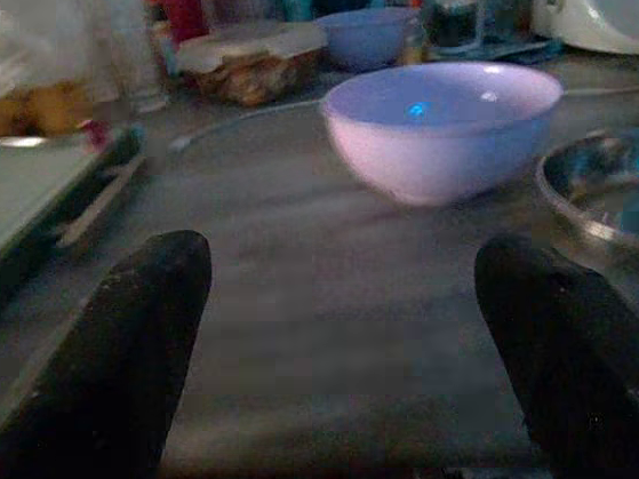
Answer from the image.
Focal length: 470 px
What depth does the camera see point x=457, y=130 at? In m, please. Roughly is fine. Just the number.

0.22

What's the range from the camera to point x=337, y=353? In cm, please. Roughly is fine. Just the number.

20

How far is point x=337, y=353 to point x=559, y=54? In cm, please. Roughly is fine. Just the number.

51

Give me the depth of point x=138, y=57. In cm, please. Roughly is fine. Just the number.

55

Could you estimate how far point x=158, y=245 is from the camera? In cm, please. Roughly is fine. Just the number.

9

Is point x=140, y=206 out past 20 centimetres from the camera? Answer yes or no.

yes

